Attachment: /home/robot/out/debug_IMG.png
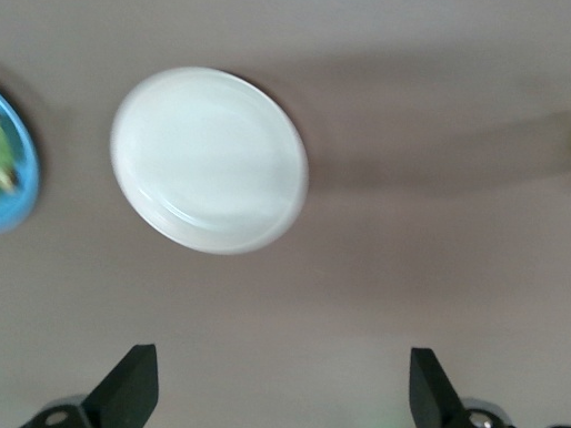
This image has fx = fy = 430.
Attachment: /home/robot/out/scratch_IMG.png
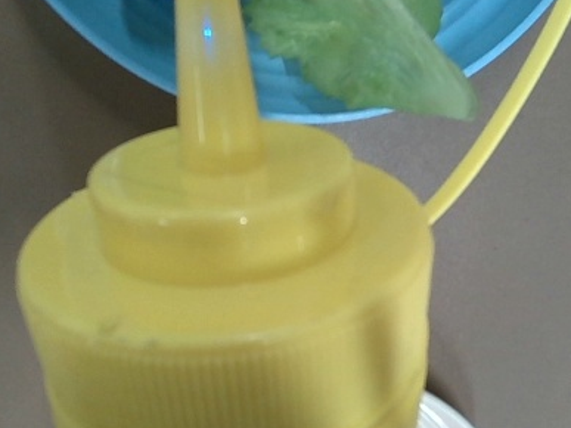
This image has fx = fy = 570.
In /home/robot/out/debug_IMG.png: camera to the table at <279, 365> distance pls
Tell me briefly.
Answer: 23 inches, roughly.
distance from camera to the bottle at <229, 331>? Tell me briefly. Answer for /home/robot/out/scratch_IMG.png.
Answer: Approximately 3 inches.
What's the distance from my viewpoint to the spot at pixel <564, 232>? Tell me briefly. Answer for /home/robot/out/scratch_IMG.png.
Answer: Its depth is about 10 inches.
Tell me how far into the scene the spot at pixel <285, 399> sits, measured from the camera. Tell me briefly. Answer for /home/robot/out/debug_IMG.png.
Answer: 24 inches from the camera.
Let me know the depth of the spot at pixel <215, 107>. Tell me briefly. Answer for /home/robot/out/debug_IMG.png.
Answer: 17 inches or so.
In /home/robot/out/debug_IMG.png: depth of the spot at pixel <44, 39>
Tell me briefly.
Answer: 17 inches or so.
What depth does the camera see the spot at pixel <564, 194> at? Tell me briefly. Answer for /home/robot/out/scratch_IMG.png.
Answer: I'd estimate 9 inches.
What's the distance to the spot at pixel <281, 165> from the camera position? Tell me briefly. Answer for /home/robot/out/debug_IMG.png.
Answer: Roughly 18 inches.
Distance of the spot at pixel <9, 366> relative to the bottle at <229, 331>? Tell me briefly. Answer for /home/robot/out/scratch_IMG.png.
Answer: About 8 inches apart.
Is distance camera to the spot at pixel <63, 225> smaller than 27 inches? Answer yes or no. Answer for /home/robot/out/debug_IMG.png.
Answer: Yes.
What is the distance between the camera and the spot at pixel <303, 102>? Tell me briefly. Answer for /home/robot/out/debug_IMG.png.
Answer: I'd estimate 17 inches.
